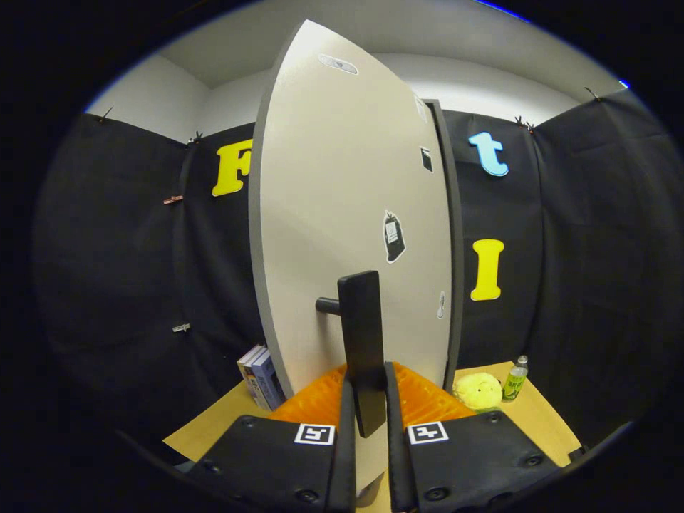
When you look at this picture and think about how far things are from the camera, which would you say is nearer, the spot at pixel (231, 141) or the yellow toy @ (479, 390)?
yellow toy @ (479, 390)
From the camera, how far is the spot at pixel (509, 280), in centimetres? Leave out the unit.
92
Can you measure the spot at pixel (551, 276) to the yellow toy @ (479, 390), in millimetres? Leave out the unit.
786
